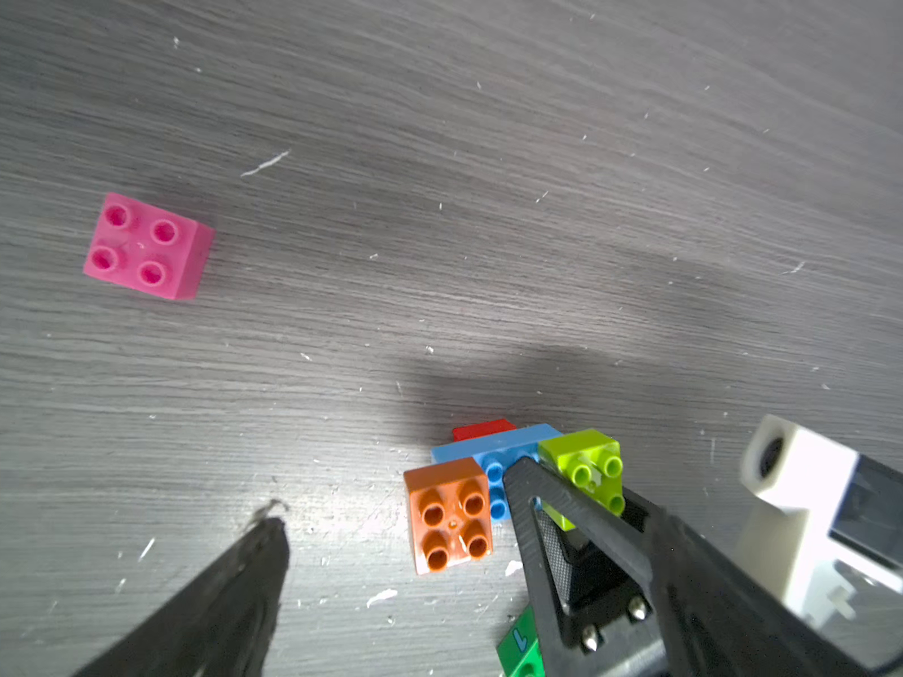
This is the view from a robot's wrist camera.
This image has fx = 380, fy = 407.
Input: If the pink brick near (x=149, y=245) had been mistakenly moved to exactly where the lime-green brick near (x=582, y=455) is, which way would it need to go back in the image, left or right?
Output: left
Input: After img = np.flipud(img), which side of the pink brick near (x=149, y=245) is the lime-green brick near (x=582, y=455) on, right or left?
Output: right
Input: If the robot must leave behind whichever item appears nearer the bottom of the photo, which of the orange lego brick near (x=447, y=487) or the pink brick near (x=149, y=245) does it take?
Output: the pink brick
